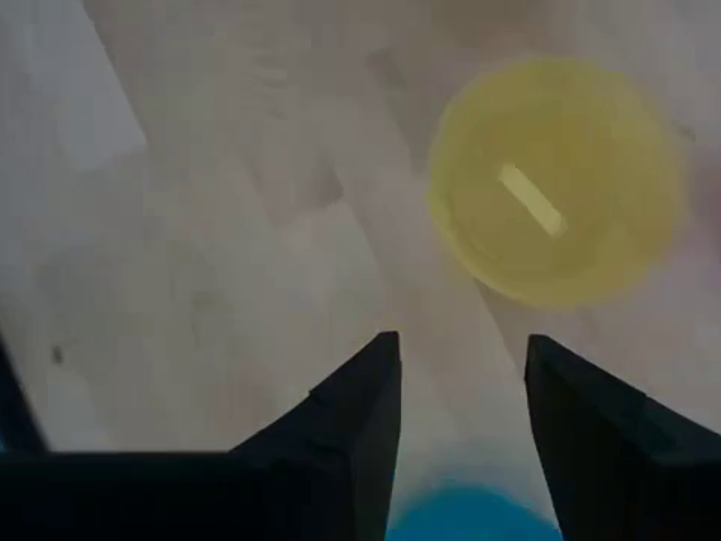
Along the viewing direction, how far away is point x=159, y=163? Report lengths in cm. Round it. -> ~28 centimeters
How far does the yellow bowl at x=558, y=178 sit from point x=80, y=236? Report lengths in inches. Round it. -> ~10 inches
